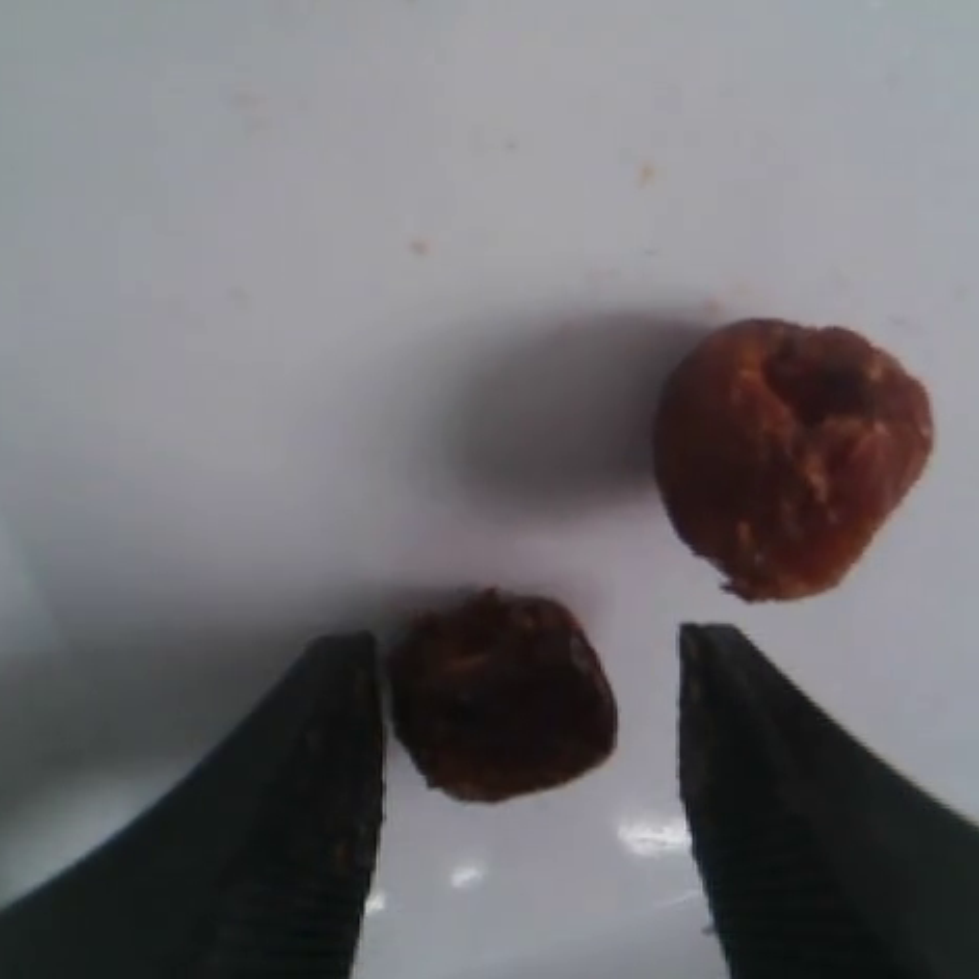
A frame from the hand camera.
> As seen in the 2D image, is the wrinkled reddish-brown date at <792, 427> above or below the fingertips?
Above.
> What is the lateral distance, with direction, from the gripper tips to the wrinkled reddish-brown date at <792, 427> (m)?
0.025 meters to the right.
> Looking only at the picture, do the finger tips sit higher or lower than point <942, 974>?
Higher.
